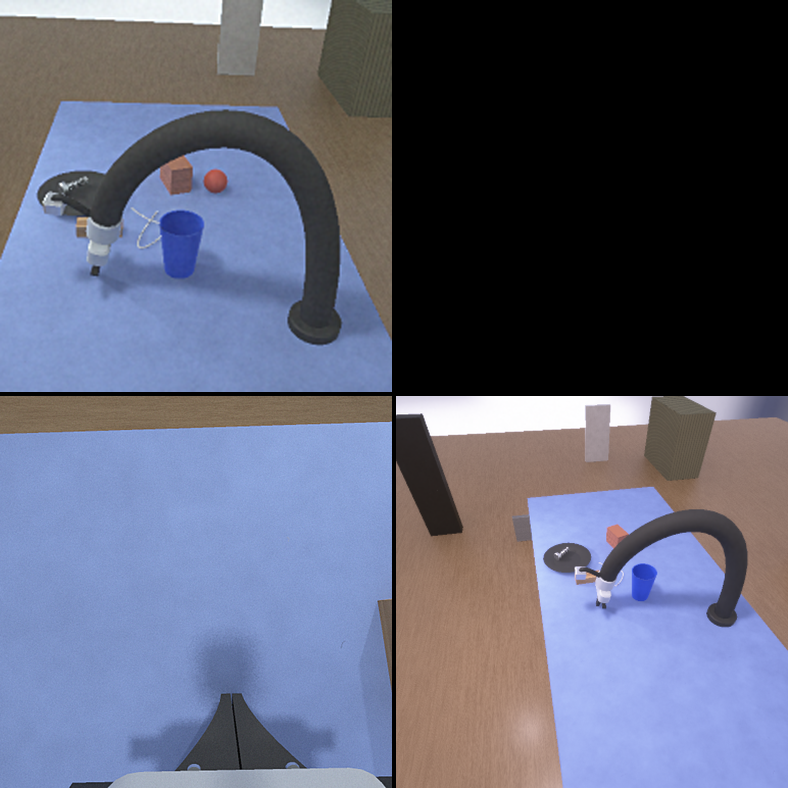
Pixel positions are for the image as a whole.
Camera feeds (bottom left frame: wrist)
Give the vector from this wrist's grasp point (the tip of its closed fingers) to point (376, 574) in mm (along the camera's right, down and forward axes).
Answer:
(107, -81, 11)

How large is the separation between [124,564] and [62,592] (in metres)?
0.041

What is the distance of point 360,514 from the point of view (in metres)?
0.165

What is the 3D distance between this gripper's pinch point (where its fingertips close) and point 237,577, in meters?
0.079

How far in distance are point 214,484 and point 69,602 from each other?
0.400 ft

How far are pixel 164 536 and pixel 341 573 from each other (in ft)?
0.413

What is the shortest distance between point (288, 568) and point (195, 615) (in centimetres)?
7.1

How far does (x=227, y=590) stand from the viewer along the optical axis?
0.524ft

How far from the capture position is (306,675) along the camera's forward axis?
0.156 m

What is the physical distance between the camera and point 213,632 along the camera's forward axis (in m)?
0.157

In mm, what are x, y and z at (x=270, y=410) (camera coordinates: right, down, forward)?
(313, -758, 980)

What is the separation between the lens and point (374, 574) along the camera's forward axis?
16.2cm

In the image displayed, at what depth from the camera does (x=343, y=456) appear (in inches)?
6.64

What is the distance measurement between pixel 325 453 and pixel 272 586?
10.7 cm

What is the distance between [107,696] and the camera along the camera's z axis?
0.504ft

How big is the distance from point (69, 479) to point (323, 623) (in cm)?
19.4

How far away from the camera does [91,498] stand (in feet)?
0.536

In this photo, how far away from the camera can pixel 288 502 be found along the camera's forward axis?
16.5cm

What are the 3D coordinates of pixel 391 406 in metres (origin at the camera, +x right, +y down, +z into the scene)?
(0.868, -0.819, 0.991)

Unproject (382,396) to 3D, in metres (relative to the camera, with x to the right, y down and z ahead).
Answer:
(0.829, -0.864, 0.995)
